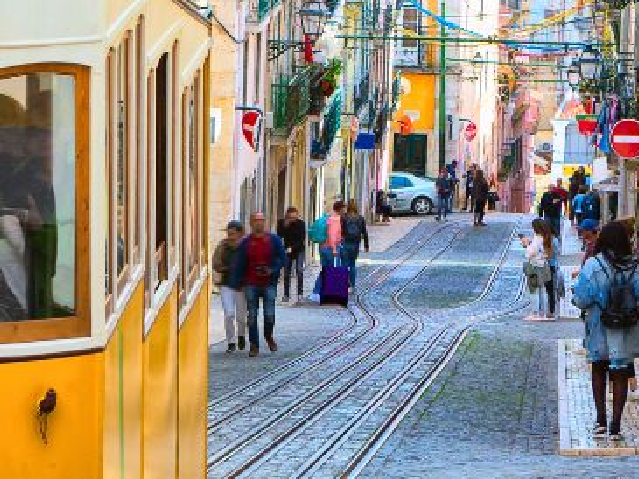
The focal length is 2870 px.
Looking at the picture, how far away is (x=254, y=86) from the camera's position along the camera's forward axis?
2040 inches

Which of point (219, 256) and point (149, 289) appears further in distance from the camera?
point (219, 256)

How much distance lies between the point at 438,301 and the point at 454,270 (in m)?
6.32

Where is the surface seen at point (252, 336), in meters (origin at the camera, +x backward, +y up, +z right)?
(-26.71, -0.90, -0.62)

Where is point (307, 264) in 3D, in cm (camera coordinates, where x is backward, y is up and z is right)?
(-4440, -39, -19)

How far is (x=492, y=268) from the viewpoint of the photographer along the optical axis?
46.0 meters

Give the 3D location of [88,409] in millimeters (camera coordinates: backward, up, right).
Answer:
(-9679, -576, -778)

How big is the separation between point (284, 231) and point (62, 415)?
80.9 ft

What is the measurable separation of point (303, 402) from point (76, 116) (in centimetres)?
1343

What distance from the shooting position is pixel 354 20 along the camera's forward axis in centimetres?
6951

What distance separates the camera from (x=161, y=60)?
10.9 meters

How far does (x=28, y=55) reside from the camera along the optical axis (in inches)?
371

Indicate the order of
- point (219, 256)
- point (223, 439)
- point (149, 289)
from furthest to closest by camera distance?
point (219, 256), point (223, 439), point (149, 289)

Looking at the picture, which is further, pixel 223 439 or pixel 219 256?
pixel 219 256

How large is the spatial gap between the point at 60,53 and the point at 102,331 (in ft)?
3.18

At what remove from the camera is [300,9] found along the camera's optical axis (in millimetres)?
58953

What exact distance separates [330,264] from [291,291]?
369 centimetres

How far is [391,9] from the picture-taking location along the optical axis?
77.3m

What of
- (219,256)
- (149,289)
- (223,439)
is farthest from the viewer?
(219,256)

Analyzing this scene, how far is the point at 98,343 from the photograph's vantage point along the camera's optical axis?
31.8 feet

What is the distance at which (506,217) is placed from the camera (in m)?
65.5

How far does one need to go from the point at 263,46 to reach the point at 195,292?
4037cm

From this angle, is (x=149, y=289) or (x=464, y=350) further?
(x=464, y=350)
